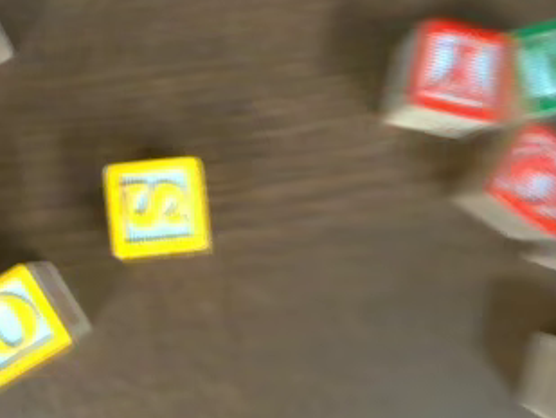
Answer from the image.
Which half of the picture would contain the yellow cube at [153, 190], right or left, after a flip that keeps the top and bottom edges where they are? right
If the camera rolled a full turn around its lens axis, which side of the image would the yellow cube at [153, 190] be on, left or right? left
